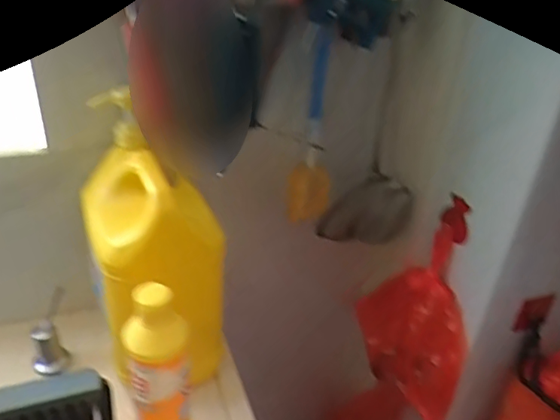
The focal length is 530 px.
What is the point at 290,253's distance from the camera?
907 millimetres

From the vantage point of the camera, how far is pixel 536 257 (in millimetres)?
809

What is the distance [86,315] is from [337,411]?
50.7 centimetres

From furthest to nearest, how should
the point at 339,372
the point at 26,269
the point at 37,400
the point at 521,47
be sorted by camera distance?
the point at 339,372, the point at 26,269, the point at 37,400, the point at 521,47

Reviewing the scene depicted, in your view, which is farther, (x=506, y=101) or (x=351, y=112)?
(x=351, y=112)

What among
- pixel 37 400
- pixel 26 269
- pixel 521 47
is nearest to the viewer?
pixel 521 47

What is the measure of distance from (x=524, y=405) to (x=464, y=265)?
0.229m

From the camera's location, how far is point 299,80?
57.3 cm

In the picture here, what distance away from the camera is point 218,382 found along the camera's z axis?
0.649 m

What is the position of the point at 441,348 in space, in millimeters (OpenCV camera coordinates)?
(213, 183, 698)

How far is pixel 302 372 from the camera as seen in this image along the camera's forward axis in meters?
1.008

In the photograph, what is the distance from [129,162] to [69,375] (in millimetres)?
291

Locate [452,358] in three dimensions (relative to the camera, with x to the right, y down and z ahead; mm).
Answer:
(225, 194, 690)

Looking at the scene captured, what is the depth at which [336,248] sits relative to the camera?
0.833 metres

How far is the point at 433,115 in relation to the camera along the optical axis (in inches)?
25.07

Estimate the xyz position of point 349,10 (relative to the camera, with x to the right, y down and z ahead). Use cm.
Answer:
(7.7, -21.9, 58.1)

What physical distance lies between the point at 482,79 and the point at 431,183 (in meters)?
0.160

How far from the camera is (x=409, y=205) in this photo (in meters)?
0.713

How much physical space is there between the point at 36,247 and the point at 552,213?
0.666m

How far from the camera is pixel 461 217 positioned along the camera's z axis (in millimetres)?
660

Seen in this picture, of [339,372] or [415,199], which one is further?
[339,372]

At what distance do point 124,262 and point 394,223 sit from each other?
1.253 feet

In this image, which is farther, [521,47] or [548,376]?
[548,376]
